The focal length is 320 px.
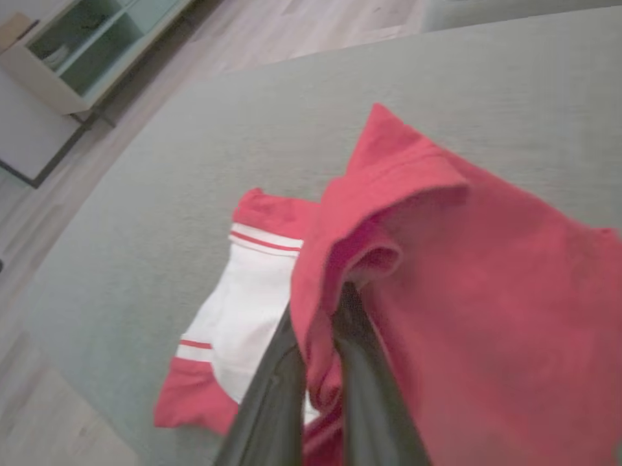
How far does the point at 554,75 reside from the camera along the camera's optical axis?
226 millimetres

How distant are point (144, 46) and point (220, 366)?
2.209 meters

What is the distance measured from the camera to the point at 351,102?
0.311 meters

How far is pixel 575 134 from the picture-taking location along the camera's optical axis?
0.190 m

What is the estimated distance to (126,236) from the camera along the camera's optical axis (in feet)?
1.229

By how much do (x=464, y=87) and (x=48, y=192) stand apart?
7.043 feet

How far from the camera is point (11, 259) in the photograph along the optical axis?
5.013ft

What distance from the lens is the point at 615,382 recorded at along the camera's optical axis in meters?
0.122

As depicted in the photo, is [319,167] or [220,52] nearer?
[319,167]

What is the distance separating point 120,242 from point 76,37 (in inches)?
77.68

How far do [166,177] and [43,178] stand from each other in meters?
1.992

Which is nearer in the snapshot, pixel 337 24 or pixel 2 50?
pixel 337 24

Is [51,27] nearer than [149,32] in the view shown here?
Yes

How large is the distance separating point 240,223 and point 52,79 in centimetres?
197.7

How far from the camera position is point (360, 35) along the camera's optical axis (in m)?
1.184

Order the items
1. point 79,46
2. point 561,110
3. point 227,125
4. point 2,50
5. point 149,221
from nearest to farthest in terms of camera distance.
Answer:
1. point 561,110
2. point 149,221
3. point 227,125
4. point 2,50
5. point 79,46

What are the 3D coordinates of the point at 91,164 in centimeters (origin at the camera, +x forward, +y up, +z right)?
(168.4, 35.0, -112.9)

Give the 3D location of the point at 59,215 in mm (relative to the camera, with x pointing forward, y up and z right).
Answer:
(1526, 83, -1187)

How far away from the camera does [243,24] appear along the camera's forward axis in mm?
1791

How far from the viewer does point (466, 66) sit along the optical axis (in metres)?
0.273

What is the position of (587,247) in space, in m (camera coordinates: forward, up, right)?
(0.145, -0.007, 0.132)

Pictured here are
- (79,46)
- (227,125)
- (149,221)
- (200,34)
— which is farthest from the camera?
(200,34)

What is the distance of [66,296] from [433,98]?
0.452 metres
